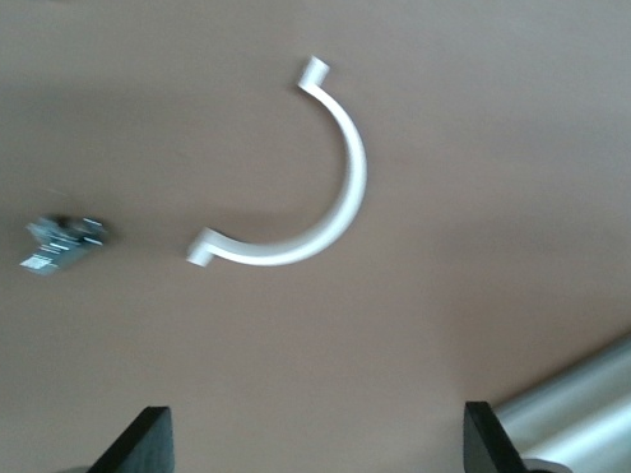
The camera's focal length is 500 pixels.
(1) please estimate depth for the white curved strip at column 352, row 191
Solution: 0.422 meters
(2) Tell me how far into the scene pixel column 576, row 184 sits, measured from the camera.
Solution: 0.461 meters
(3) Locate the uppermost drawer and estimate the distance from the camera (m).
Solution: I can't spot any uppermost drawer.
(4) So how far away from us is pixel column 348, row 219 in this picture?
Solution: 0.445 meters
